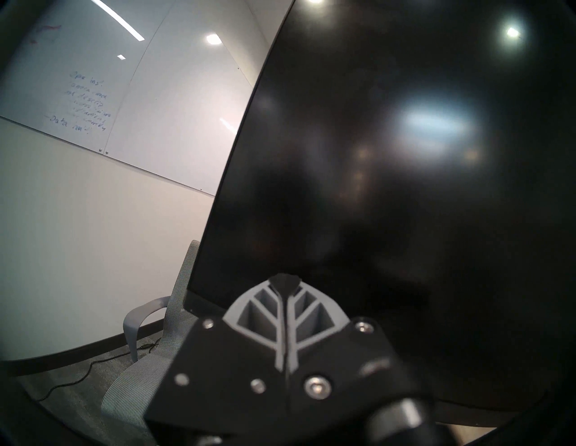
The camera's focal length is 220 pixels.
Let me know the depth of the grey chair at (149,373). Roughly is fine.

Approximately 60 cm.

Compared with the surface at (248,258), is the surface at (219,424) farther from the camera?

No.

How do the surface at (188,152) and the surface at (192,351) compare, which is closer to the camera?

The surface at (192,351).

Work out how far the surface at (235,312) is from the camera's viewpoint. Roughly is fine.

Approximately 9 cm.

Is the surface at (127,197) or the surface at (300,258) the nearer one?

The surface at (300,258).

